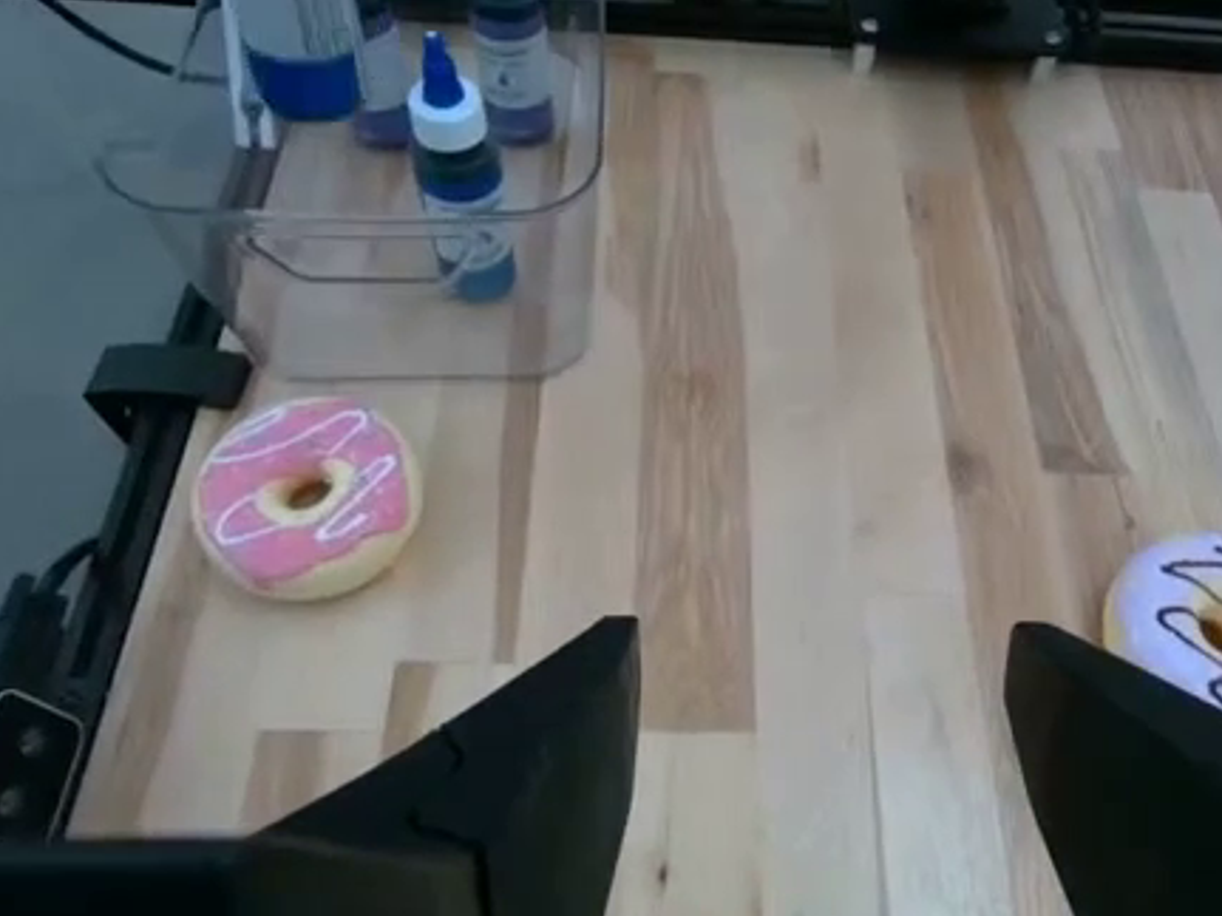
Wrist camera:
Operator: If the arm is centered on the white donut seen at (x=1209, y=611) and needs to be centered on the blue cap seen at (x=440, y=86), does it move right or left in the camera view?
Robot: Left
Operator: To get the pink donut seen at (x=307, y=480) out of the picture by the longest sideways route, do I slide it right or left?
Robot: Right
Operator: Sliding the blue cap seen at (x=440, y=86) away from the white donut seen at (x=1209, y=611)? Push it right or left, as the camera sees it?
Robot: Left
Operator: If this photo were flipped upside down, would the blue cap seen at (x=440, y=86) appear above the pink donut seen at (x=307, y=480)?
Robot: No
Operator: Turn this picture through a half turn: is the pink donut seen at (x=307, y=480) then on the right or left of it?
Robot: Right
